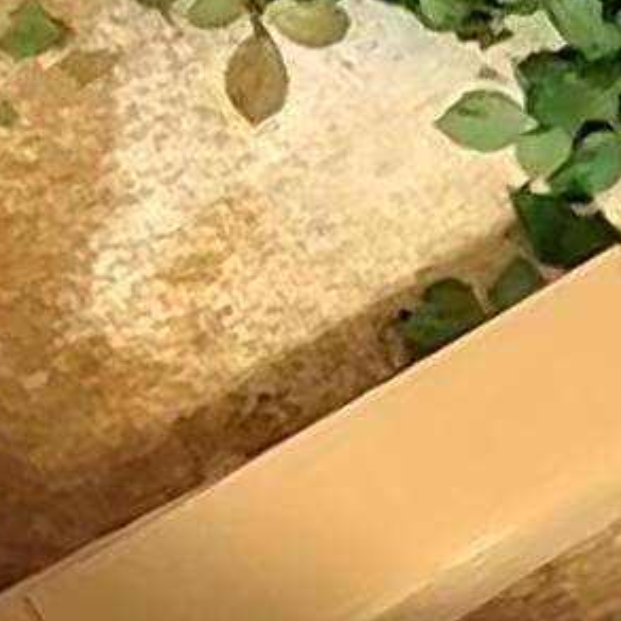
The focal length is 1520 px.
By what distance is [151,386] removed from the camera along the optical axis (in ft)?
2.252

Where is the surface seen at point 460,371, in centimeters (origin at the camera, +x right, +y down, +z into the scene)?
(6.0, 2.5, 60.7)

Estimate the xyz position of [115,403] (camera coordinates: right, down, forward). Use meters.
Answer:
(-0.087, 0.042, 0.683)

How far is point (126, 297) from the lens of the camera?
27.48 inches

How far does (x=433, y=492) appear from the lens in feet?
1.927

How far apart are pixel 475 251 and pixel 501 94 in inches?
3.28

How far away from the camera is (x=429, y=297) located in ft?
2.274

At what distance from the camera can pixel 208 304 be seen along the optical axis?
698 millimetres

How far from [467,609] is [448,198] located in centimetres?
20.0

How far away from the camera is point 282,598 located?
0.579 meters

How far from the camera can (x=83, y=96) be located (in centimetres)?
73.8

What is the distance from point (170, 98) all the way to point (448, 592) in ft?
0.911

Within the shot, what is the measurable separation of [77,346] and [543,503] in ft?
0.747

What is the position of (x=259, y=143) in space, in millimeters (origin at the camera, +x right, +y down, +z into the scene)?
(-24, -79, 727)

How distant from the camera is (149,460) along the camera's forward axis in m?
0.675

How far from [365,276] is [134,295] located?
4.18 inches

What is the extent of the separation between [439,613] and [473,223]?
0.625ft

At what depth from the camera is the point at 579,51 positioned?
2.397ft
